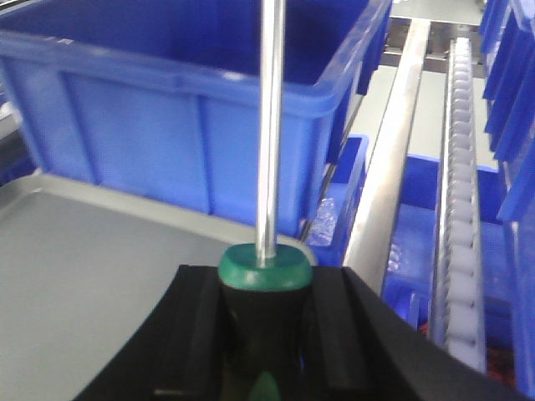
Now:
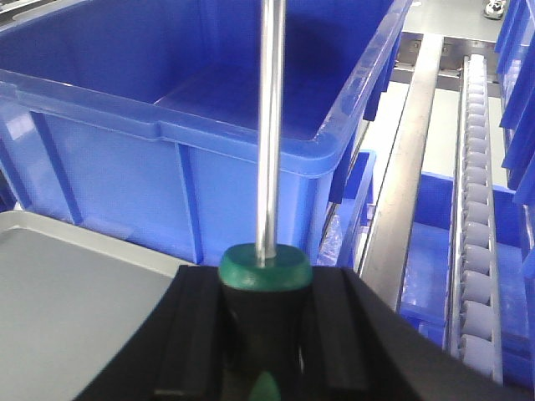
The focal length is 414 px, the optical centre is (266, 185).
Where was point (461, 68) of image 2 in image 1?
[448, 51]
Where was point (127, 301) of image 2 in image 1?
[147, 246]
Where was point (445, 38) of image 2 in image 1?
[431, 23]
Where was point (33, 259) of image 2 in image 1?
[57, 215]
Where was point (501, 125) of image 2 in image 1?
[483, 98]
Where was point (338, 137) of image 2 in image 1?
[336, 82]
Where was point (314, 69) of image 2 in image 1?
[309, 51]
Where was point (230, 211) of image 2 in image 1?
[240, 160]
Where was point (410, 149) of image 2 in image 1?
[400, 117]
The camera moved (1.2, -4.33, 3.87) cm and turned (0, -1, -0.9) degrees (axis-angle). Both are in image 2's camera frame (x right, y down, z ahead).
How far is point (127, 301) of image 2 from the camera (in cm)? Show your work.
Match in image 1: (147, 246)
Lens distortion: small
Corrected for the turn = (147, 246) rotated by (0, 1, 0.9) degrees = (154, 244)
Shift in y = 244 − 301 = -57 px
Pixels from centre = 244 − 185 = 59 px
Depth = (focal length × move down − pixels from centre × move ahead) ÷ shift = (414 × (-4.33) − 59 × 3.87) ÷ (-57) = (-1792.62 − 228.33) ÷ (-57) = -2020.95 ÷ (-57) = 35.5 cm
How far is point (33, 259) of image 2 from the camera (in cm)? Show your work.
Match in image 1: (57, 215)
Lens distortion: small
Corrected for the turn = (57, 215) rotated by (0, 1, 0.9) degrees = (66, 212)
Shift in y = 212 − 259 = -47 px
Pixels from centre = 212 − 185 = 27 px
Depth = (focal length × move down − pixels from centre × move ahead) ÷ shift = (414 × (-4.33) − 27 × 3.87) ÷ (-47) = (-1792.62 − 104.49) ÷ (-47) = -1897.11 ÷ (-47) = 40.4 cm
